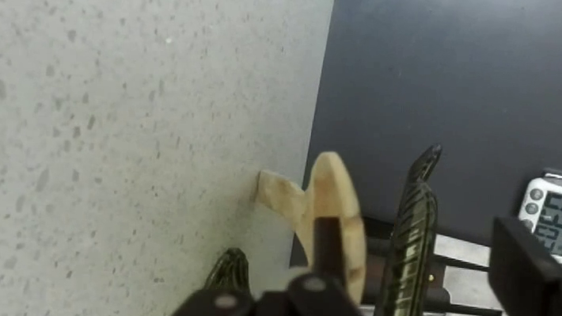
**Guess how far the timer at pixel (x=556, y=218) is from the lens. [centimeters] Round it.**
55 cm.

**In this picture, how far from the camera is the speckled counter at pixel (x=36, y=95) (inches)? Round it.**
About 6 in from the camera.

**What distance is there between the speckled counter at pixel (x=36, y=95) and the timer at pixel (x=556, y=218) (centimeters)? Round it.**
~51 cm

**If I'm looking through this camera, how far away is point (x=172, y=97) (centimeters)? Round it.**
It's roughly 25 cm from the lens.

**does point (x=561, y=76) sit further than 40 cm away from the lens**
Yep

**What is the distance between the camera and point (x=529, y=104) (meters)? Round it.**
0.55 m or so.

